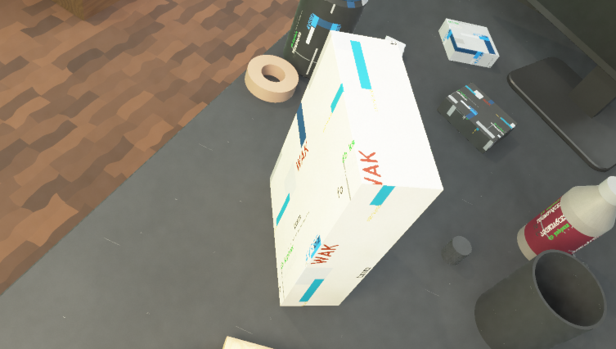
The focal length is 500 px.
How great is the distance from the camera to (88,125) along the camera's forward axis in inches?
50.29

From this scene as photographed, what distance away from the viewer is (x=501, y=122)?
0.717 metres

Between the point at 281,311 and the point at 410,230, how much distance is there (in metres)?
0.192

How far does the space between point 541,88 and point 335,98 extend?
0.592 meters

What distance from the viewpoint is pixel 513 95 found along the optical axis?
81.5cm

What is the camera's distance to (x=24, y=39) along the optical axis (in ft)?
4.508

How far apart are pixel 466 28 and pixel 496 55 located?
70mm

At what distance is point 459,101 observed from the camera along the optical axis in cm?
71.6

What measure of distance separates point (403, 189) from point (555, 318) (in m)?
0.234

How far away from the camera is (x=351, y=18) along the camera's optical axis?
24.12 inches

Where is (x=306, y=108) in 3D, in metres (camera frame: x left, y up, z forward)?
(0.001, 0.060, 0.456)

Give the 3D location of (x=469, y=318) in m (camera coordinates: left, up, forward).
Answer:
(-0.177, -0.157, 0.547)

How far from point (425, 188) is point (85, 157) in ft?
3.543

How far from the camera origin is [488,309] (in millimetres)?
527

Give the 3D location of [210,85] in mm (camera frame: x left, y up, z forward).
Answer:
(286, 261, 1477)

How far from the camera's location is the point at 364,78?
38.4cm

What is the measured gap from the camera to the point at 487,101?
736mm

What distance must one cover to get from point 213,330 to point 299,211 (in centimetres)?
13.4
